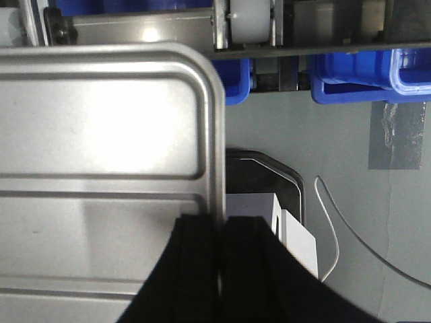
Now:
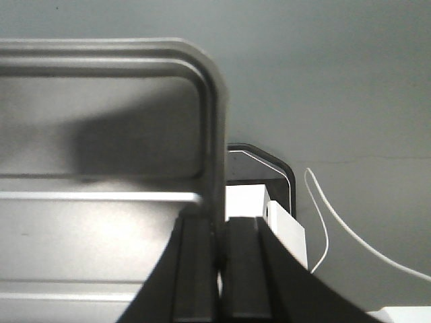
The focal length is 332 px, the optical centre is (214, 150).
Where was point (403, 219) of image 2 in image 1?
[417, 229]
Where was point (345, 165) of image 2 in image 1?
[358, 174]
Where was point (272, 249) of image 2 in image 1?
on the gripper
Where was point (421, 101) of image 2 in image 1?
out of view
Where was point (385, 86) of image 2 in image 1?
hidden
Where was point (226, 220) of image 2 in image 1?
on the gripper
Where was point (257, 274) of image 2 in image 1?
on the gripper
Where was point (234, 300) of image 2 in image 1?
on the gripper
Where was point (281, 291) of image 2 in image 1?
on the gripper
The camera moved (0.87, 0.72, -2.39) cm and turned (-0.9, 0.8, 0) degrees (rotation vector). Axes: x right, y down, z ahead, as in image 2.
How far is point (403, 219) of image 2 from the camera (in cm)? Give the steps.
Match in image 1: (417, 229)
Lens distortion: small
With the camera's turn undone = (417, 229) rotated by (0.9, -0.8, 0) degrees = (410, 223)
Parallax in x = 410 - 403 = 7 px, too small to triangulate
Estimated depth ≈ 101.3 cm
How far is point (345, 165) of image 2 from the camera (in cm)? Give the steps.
Match in image 1: (358, 174)
Lens distortion: small
With the camera's turn undone = (358, 174) rotated by (0.9, -0.8, 0) degrees = (352, 169)
Parallax in x = 352 - 345 = 7 px, too small to triangulate
Estimated depth ≈ 95.8 cm
